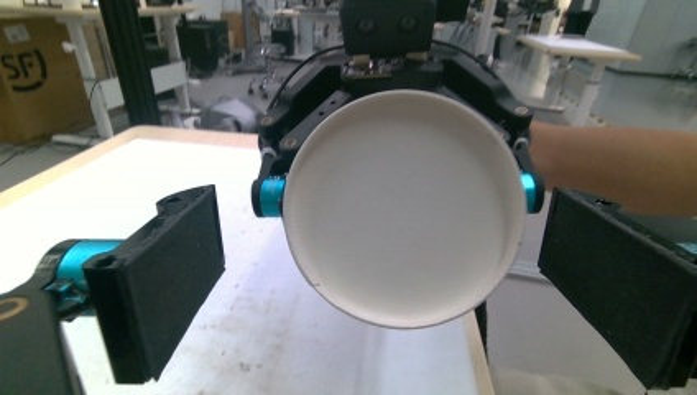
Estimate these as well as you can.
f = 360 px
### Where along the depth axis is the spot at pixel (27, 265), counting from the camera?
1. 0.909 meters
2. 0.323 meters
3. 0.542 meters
2

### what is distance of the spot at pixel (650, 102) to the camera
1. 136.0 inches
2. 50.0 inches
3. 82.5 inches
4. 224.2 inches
1

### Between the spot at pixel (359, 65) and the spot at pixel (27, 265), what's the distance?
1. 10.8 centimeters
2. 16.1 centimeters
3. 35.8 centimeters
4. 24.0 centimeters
3

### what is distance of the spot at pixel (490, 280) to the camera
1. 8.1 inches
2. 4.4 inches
2

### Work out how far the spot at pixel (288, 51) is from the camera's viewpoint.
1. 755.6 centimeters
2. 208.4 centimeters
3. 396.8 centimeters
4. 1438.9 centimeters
3

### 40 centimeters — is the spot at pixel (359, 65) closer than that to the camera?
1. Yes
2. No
1

